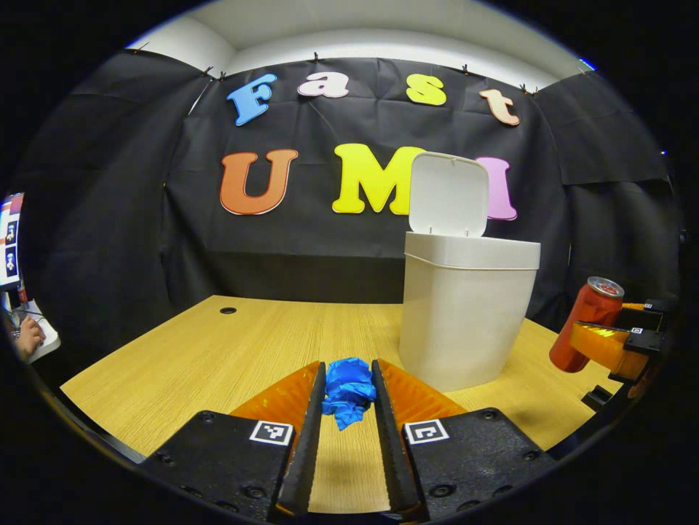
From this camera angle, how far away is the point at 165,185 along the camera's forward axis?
0.631 meters

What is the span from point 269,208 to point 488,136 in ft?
3.056

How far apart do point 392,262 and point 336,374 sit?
649 mm

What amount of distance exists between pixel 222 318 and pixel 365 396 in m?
0.578

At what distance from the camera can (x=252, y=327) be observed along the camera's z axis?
1.706ft

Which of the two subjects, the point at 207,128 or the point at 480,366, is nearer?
the point at 480,366

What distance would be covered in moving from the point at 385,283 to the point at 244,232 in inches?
19.93

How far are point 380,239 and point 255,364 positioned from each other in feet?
1.822

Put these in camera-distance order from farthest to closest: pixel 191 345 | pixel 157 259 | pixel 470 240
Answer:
pixel 157 259 > pixel 191 345 > pixel 470 240

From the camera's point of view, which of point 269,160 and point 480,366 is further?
point 269,160

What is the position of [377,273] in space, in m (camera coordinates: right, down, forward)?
(0.092, 0.042, 0.754)

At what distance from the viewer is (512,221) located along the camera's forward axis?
2.420 feet

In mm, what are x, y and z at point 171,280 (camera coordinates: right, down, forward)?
(-652, 69, 668)

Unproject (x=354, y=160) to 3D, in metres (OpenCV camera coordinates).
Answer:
(0.018, -0.392, 0.723)

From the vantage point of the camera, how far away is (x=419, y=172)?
0.402 meters

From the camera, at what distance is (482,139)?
2.340 ft

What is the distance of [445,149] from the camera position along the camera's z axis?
72.9 cm

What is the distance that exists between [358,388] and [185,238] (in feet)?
2.753

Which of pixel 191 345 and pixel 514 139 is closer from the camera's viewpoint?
pixel 191 345

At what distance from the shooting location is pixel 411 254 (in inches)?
14.63

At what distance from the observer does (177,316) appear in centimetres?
51.0

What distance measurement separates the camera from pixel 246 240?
709 millimetres

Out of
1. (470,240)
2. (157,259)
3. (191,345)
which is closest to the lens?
(470,240)
